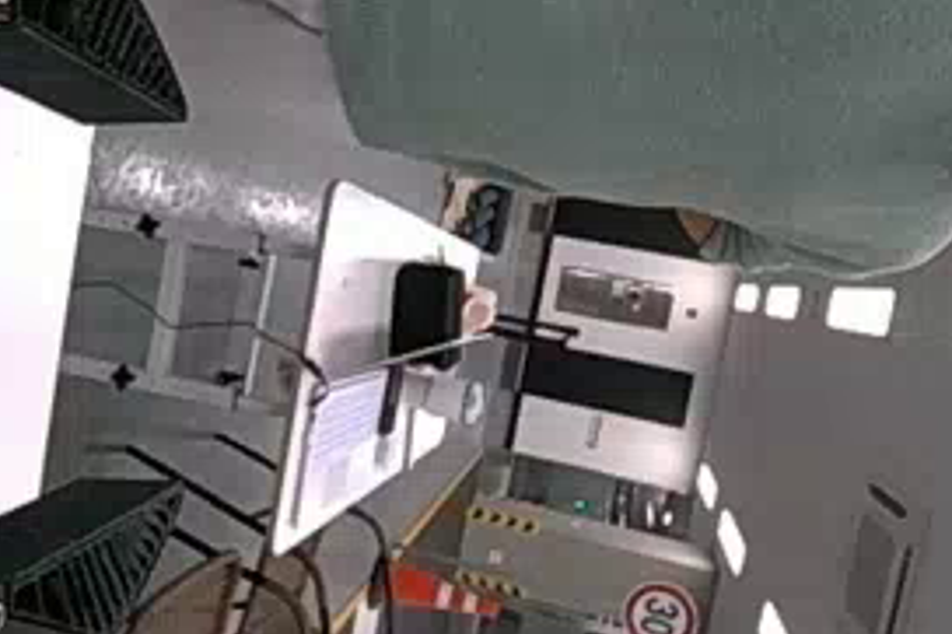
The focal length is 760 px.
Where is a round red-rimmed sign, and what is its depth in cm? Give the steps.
Position in the image: (663, 611)
Endpoints: (624, 618), (698, 618)
Apparent span = 698 − 624 = 74 px
Physical span ≈ 44.7 cm
Depth = focal length × physical span / apparent span = 760 × 44.7 / 74 = 459.1 cm
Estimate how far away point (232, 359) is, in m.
2.413
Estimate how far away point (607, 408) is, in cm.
949.7
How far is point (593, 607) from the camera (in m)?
6.979
